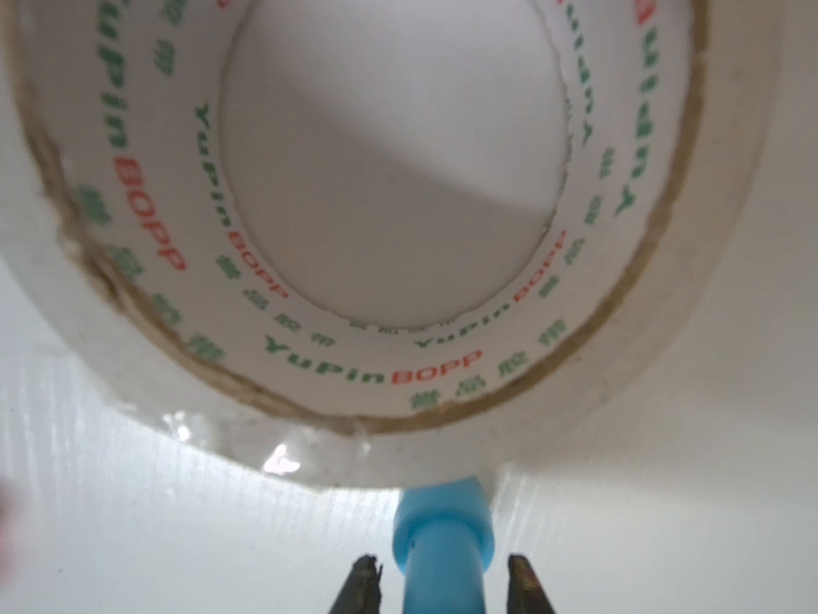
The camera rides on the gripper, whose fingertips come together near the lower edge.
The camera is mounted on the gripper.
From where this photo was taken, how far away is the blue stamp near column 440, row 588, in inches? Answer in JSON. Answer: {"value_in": 3.2}
